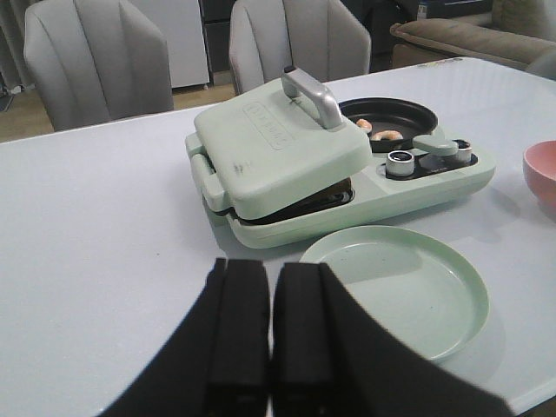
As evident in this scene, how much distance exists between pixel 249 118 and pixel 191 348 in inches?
19.57

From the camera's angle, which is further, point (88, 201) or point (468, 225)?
point (88, 201)

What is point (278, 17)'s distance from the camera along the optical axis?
1.42 metres

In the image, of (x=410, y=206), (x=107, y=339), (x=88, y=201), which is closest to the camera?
(x=107, y=339)

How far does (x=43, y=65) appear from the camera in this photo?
4.723 ft

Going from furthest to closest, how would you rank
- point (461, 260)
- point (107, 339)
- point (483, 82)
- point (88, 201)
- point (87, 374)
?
1. point (483, 82)
2. point (88, 201)
3. point (461, 260)
4. point (107, 339)
5. point (87, 374)

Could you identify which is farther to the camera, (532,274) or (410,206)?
(410,206)

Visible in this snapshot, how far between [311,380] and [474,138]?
741mm

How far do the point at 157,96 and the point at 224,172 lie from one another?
134.1 centimetres

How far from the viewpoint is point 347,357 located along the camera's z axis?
0.07 m

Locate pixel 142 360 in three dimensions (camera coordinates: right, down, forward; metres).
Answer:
(-0.122, 0.153, 0.385)

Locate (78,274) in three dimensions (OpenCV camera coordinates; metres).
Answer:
(-0.228, 0.098, 0.489)

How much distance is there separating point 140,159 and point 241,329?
2.282ft

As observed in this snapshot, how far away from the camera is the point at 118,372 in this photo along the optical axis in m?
0.38

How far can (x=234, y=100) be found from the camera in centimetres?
62.0

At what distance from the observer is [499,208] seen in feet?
1.81

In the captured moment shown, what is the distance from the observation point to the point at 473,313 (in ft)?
1.31

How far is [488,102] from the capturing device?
862 millimetres

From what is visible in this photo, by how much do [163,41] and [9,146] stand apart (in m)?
0.93

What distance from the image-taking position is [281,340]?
0.283 feet

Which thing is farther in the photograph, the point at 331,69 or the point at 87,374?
the point at 331,69

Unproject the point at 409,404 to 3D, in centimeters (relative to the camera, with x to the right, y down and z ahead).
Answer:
(1.8, 3.0, 6.0)

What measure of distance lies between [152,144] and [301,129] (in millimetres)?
384
